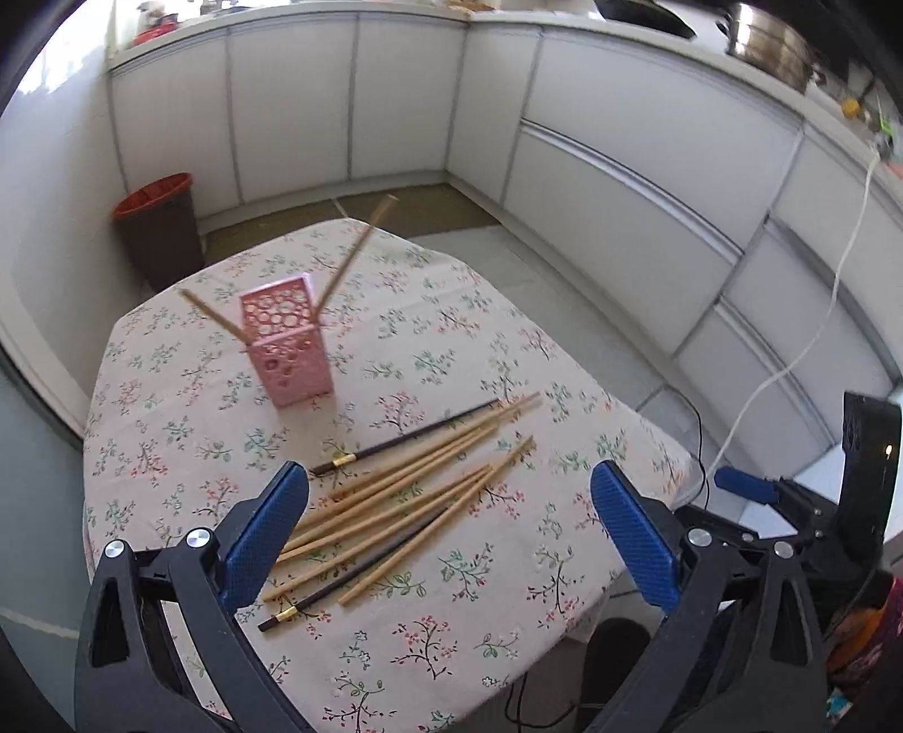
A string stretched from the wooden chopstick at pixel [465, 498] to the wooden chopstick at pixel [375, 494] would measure 79 mm.
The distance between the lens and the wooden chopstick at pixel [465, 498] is 293 mm.
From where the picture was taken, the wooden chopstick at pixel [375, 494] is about 286 mm away.
